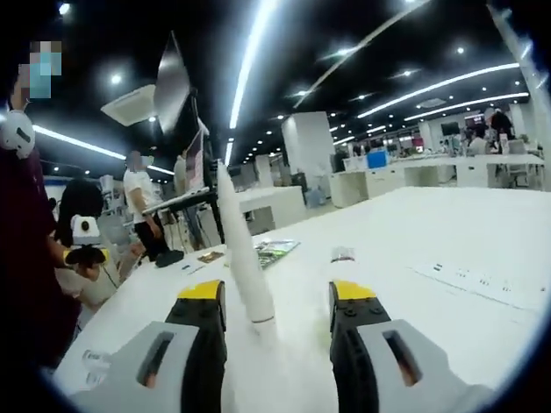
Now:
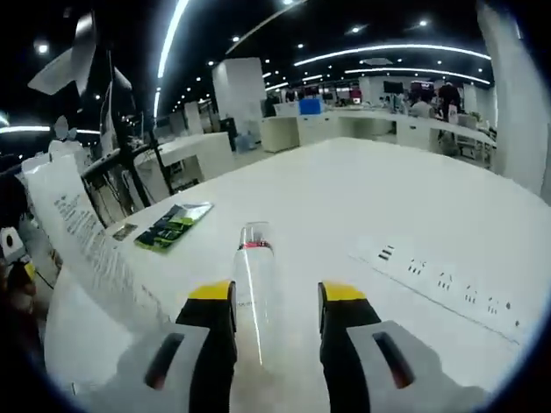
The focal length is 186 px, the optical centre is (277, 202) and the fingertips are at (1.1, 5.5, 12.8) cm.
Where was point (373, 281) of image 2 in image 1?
[425, 284]
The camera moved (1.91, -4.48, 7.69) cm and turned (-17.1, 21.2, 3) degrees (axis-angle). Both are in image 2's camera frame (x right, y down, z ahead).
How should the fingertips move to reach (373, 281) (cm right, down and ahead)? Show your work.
Same point in image 1: (425, 284)
Lens distortion: too large to triangulate
Estimated depth ≈ 15.7 cm
Right of the camera ≈ 9.7 cm
Down from the camera ≈ 8.0 cm
From the fingertips = (right, down, depth) − fingertips = (9.7, 8.0, 15.7) − (1.1, 5.5, 12.8) = (8.6, 2.5, 2.9) cm
If I closed now, would that point be between the fingertips? no
